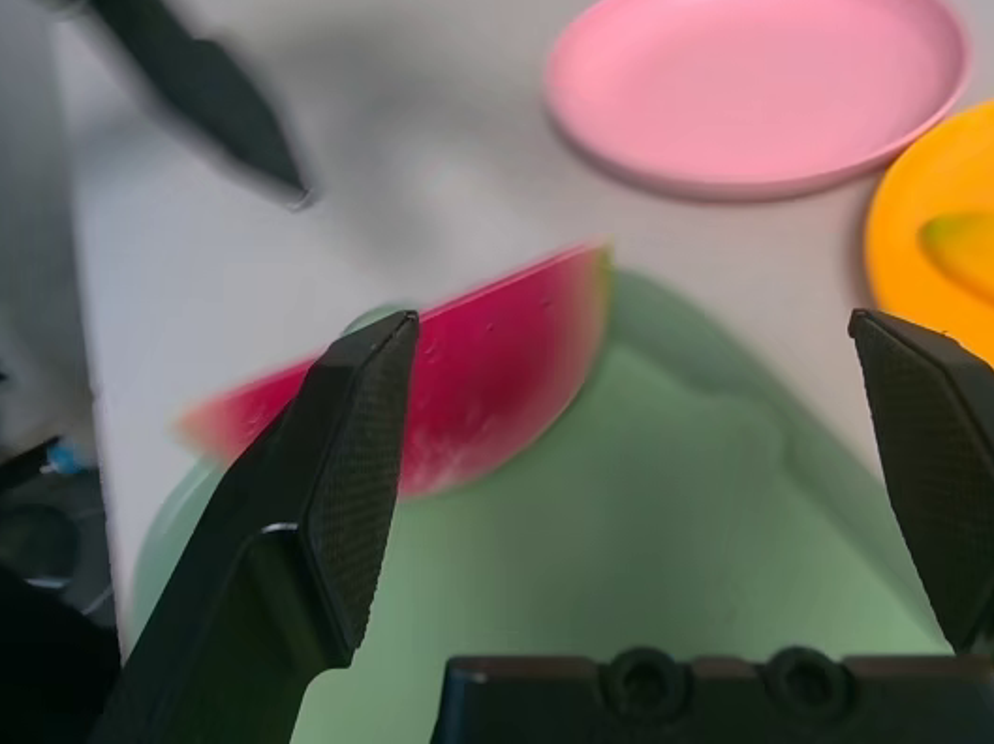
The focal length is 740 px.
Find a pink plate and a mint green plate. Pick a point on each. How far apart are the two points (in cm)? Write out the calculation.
Pink plate: at (754, 76), depth ≈ 36.0 cm
Mint green plate: at (686, 517), depth ≈ 22.2 cm
Difference across the image ≈ 18.2 cm
Depth difference = 36.0 - 22.2 = 13.8 cm
Distance = √(difference across the image² + depth difference²) = √(18.2² + 13.8²) = 22.8 cm
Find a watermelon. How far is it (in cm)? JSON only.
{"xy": [506, 354], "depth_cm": 23.2}
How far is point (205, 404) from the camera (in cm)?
28.3
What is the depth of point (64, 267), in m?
0.974
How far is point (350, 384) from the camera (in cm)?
9.9
